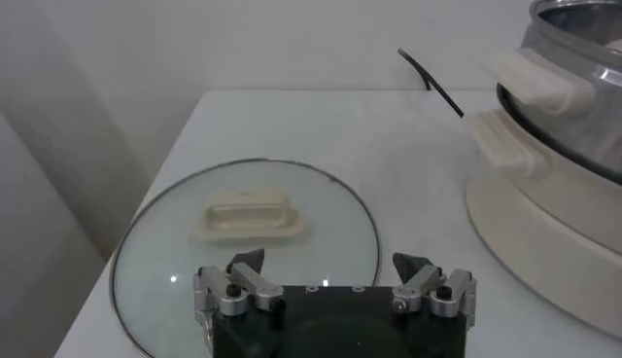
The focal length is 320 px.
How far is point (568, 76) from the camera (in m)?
0.230
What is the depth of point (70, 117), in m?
0.661
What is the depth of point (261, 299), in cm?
14.3
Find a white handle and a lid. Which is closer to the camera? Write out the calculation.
White handle: at (515, 158), depth ≈ 27.0 cm
Lid: at (167, 247), depth ≈ 34.6 cm
Compare the depths: 27.0 < 34.6
Answer: white handle
